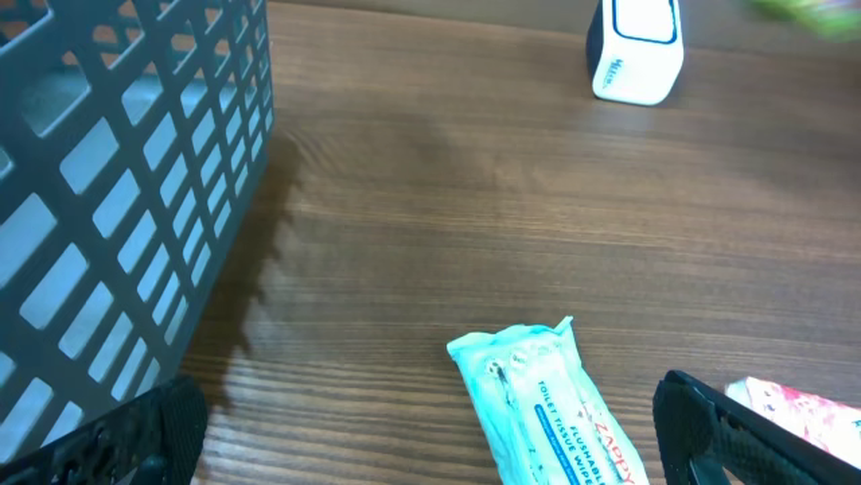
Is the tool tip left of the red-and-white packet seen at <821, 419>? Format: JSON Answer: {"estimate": true}
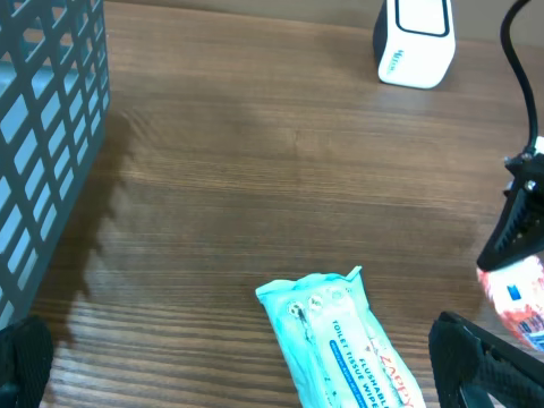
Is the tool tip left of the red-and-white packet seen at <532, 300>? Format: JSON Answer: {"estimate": true}
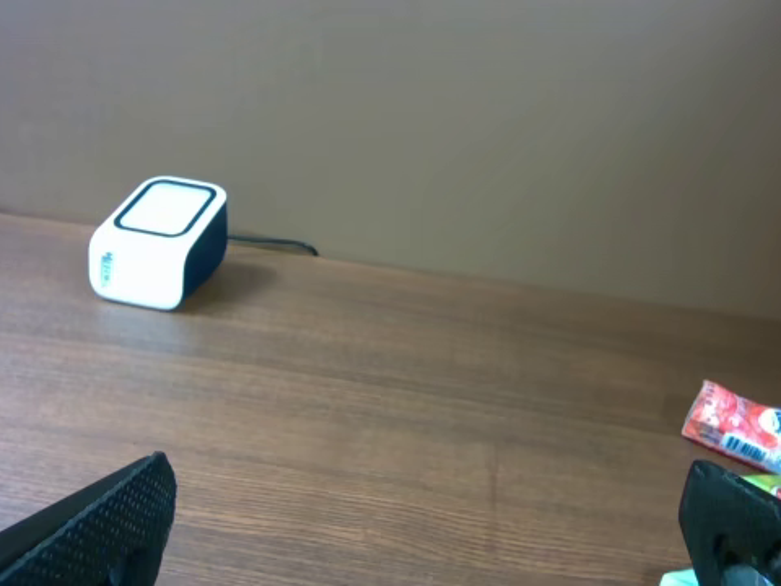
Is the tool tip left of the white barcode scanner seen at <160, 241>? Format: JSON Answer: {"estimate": false}
